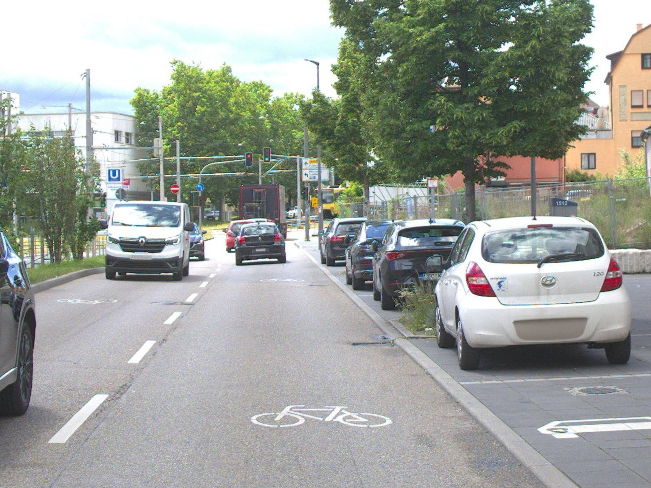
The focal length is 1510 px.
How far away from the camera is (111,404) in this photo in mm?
12586

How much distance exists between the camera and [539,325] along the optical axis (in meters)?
14.4

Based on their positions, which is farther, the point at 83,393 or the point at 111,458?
the point at 83,393

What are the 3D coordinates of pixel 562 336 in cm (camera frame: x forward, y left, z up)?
(1452, -228, -88)

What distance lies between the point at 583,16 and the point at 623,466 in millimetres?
11727

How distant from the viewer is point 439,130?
63.3 ft

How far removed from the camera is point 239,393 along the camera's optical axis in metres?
13.6

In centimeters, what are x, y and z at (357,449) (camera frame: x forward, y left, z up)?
(1017, -21, -138)

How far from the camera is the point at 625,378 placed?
14.0 m

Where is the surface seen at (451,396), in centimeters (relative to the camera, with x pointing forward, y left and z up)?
(1327, -111, -133)

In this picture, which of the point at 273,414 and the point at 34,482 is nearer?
the point at 34,482

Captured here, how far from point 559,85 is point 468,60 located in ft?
3.92

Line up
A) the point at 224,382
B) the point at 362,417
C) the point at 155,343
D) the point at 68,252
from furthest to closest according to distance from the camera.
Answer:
the point at 68,252, the point at 155,343, the point at 224,382, the point at 362,417

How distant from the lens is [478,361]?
14.8 metres

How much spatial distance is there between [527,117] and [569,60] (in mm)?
1387

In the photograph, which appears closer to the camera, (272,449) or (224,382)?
(272,449)

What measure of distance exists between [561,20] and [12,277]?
10196 mm

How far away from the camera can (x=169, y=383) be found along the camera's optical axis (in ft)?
47.0

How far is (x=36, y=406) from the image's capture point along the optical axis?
1177 centimetres

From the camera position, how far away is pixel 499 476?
9.17 metres

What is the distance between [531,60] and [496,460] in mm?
9621

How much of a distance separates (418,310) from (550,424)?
884 centimetres

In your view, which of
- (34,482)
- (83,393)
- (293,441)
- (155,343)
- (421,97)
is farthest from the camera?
(421,97)
